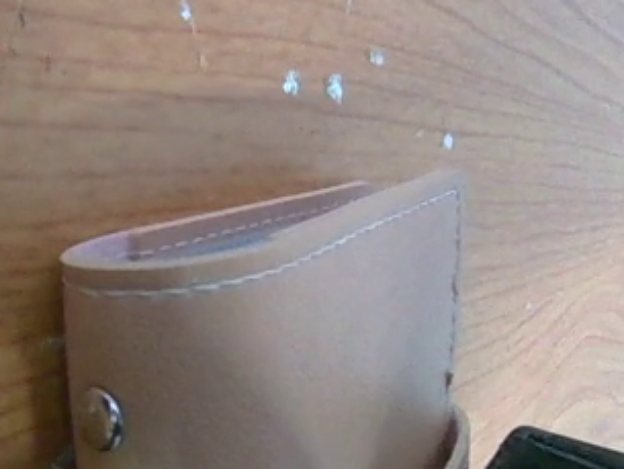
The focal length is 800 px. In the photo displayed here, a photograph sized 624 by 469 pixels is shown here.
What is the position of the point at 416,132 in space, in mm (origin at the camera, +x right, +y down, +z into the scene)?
(19, -19, 157)

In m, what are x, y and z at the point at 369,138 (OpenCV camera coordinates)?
(0.009, -0.016, 0.142)

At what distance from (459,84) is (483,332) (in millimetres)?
63

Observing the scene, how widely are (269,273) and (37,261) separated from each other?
0.025 m

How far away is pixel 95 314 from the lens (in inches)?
3.06

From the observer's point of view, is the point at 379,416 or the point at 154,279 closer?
the point at 154,279

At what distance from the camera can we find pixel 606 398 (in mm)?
323

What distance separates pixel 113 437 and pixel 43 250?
0.071ft

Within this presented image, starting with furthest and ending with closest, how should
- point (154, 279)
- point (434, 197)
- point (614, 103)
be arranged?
point (614, 103) > point (434, 197) > point (154, 279)

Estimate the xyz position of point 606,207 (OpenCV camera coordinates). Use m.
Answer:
(0.095, -0.008, 0.280)

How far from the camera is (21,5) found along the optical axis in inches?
3.11

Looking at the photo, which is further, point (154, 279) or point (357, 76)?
point (357, 76)

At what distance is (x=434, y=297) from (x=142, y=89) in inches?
2.21

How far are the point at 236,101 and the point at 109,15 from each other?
25 millimetres

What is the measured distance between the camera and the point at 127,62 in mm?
92

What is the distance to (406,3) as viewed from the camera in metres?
0.147

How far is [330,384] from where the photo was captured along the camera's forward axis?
0.317ft

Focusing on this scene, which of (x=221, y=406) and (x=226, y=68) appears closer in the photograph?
(x=221, y=406)

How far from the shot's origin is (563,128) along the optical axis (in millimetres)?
231

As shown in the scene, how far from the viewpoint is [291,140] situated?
0.122 metres

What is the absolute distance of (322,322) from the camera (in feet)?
0.309

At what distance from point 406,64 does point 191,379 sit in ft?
0.290

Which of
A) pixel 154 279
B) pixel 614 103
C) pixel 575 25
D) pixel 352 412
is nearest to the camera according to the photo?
pixel 154 279
